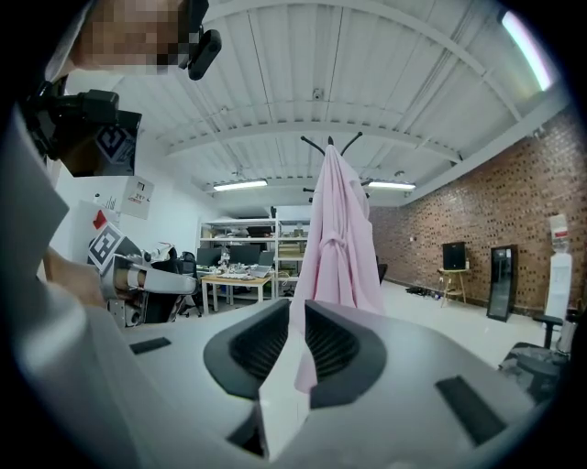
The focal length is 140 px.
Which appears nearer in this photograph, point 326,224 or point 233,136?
point 326,224

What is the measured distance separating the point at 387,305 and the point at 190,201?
4.62 meters

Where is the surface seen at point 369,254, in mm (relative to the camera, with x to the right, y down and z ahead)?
(187, 53, 327)

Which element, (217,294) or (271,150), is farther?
(217,294)

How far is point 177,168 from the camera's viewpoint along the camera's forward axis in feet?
6.72

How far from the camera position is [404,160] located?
2.10 m

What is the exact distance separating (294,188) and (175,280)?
3.42 m

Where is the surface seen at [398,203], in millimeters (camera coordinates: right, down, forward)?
(2906, -837, 3349)

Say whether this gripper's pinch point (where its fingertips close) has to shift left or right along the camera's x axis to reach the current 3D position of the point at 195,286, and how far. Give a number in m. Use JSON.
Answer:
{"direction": "left", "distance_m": 0.142}

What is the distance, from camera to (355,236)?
1.119ft

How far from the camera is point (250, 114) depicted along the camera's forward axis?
140.6 cm

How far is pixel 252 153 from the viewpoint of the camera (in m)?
2.20

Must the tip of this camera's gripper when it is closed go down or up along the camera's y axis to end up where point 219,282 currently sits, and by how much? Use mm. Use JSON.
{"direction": "down", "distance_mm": 648}

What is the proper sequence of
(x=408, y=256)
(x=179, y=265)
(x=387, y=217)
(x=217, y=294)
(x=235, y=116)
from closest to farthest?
(x=179, y=265) < (x=235, y=116) < (x=217, y=294) < (x=408, y=256) < (x=387, y=217)

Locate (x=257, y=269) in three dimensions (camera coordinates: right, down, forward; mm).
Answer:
(-623, 593, 2161)

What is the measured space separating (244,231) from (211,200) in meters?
1.39

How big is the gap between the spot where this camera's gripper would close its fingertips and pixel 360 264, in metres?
0.28

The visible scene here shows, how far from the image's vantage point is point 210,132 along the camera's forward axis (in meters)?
1.48

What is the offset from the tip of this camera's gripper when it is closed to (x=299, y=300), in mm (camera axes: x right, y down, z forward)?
(18, 137, 259)

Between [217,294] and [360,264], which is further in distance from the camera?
[217,294]

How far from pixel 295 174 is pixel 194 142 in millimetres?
2040

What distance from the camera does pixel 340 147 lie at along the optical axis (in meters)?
2.03

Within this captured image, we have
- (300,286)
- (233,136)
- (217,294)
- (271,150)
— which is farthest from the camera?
(217,294)

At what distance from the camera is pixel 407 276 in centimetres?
323.6

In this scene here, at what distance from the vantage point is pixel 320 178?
0.41 metres

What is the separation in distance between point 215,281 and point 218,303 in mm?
1104

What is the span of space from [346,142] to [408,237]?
10.392 ft
